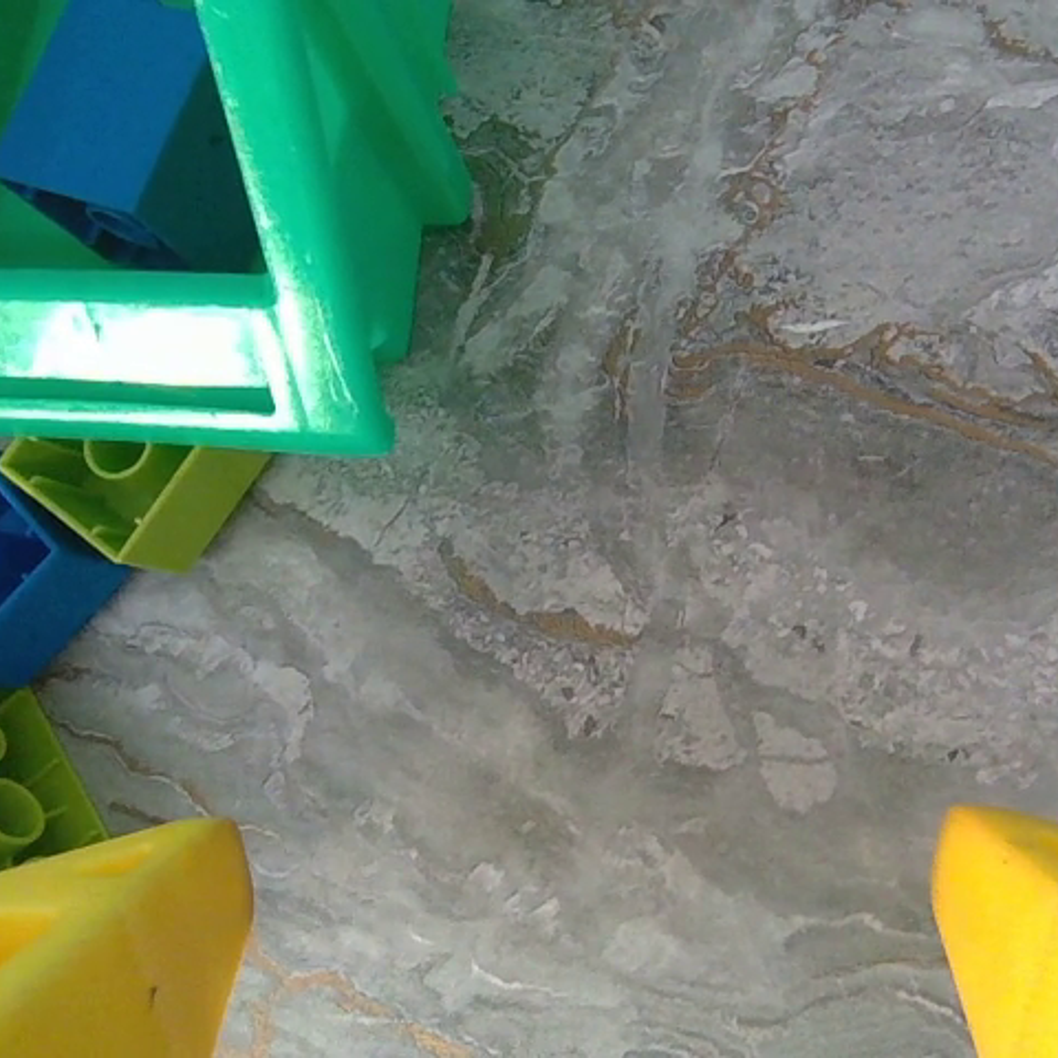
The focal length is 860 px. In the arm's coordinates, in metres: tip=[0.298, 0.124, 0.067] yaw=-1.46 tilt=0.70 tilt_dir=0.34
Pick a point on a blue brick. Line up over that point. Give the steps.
Blue brick: pixel (104, 122)
Where the gripper would land: (649, 816)
Error right in the image ≈ -0.085 m
Error up in the image ≈ 0.115 m
Image right, in the arm's axes = (cos(yaw), sin(yaw)) = (cos(-1.46), sin(-1.46)) = (0.111, -0.994)
Image up, in the arm's axes = (-sin(yaw), cos(yaw)) = (0.994, 0.111)
Move = error right · image right + error up · image up = -0.085 · (0.111, -0.994) + 0.115 · (0.994, 0.111) = (0.105, 0.097) m
Goal = tip + move = (0.298, 0.124) + (0.105, 0.097) = (0.403, 0.221) m
Distance to move = √(0.105² + 0.097²) = 0.143 m
Lined up before moving (within 0.02 m)? 0.143 ≥ 0.02, so no
